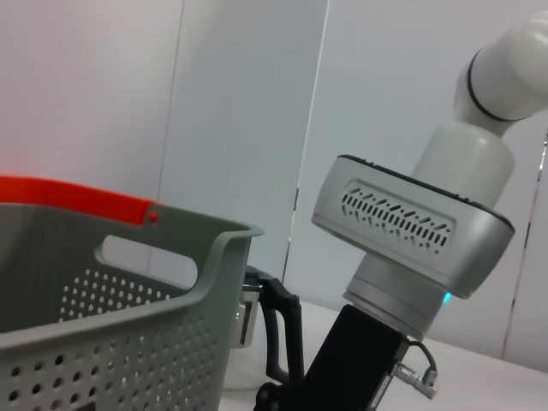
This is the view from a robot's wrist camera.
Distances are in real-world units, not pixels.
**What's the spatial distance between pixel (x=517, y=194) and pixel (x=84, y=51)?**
67.1 cm

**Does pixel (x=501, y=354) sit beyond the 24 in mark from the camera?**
Yes

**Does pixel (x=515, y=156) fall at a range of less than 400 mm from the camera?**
No

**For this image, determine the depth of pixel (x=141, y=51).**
58.3 cm

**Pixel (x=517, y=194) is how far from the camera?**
83.5 cm

